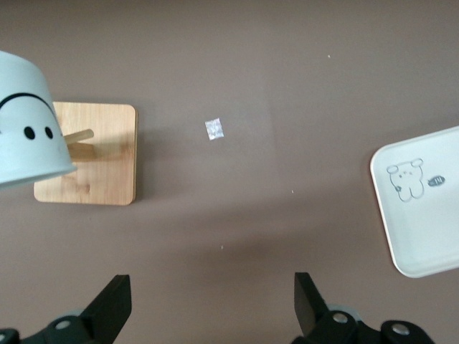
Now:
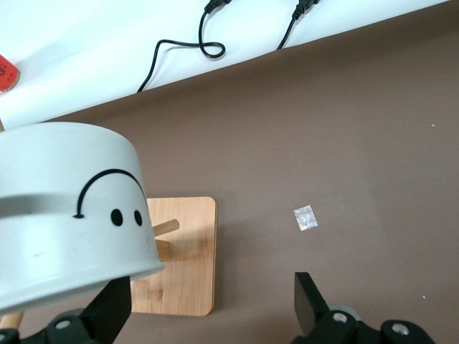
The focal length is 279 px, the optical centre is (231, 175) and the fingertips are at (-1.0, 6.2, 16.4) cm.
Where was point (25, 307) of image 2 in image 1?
out of view
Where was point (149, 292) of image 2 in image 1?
[77, 187]
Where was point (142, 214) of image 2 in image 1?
[52, 130]
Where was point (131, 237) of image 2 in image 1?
[44, 147]
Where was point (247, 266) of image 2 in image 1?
[163, 167]
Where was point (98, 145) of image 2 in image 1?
[4, 71]
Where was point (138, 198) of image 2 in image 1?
[48, 117]
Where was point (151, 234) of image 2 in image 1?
[63, 145]
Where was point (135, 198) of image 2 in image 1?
[44, 117]
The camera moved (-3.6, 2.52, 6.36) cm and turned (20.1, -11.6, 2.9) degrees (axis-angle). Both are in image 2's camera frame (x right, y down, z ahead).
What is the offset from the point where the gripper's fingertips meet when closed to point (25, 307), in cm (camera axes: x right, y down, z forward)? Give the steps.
Same point in image 1: out of view, so can't triangulate
Depth ≈ 14.7 cm
Right of the camera ≈ -11.0 cm
Down from the camera ≈ 7.0 cm
Offset = (right, down, depth) - fingertips = (-11.0, 7.0, 14.7) - (-1.0, 6.2, 16.4) = (-10.0, 0.8, -1.7) cm
If I closed now, would that point be between the fingertips? no
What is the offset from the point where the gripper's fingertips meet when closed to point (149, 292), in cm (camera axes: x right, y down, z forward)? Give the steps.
Same point in image 1: (77, 187)
Lens distortion: small, but the point shifts too little to triangulate reliably
Depth ≈ 38.1 cm
Right of the camera ≈ -11.3 cm
Down from the camera ≈ 16.2 cm
Offset = (right, down, depth) - fingertips = (-11.3, 16.2, 38.1) - (-1.0, 6.2, 16.4) = (-10.3, 10.0, 21.7) cm
If I closed now, would that point be between the fingertips? no
